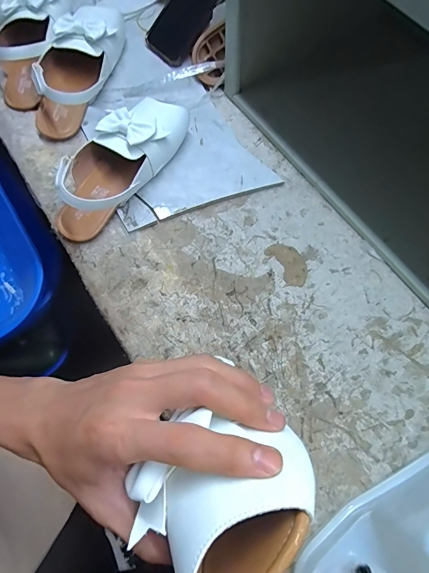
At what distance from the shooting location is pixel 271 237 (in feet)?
1.43

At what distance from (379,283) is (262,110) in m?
0.28

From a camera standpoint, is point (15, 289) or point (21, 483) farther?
point (15, 289)

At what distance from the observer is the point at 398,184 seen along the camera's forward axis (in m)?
0.46

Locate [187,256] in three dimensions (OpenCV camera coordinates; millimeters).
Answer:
(-32, -35, 428)

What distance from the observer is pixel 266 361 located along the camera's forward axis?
384mm

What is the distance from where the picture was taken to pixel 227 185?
1.479 ft

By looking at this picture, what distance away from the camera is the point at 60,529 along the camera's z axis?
41.6cm

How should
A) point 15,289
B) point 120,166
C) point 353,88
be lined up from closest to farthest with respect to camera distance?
1. point 120,166
2. point 353,88
3. point 15,289

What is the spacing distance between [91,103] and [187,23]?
0.19 metres

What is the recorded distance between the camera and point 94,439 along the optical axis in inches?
7.53

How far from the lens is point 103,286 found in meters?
0.41

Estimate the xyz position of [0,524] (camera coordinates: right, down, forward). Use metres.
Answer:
(-0.239, 0.267, 0.402)

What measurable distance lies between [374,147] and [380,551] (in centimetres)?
46.0

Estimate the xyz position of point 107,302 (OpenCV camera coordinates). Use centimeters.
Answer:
(-12.1, 1.8, 40.8)

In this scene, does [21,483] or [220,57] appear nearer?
[21,483]

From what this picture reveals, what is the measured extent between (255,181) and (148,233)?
15.0 cm

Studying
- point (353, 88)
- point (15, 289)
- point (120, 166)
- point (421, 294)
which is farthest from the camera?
point (15, 289)

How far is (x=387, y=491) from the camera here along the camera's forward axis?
32.4cm

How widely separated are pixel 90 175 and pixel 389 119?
41.5 centimetres

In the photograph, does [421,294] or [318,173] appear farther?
[318,173]

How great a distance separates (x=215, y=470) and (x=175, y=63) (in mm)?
537

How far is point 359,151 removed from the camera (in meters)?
0.49
